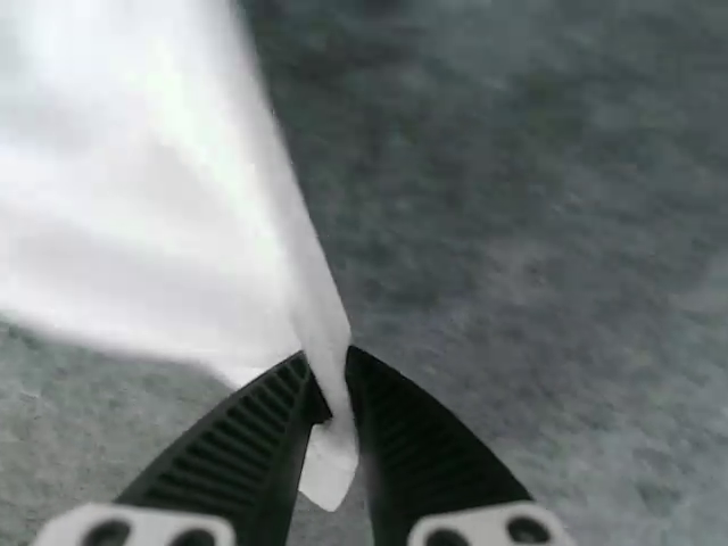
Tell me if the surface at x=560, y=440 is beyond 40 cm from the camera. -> no
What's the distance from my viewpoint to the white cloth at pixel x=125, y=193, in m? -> 0.138 m
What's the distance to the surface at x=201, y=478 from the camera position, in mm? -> 84 mm
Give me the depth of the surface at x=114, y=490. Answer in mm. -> 212 mm
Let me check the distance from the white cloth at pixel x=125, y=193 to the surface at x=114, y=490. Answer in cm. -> 13.9 cm
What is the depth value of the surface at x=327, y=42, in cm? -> 12.4 cm
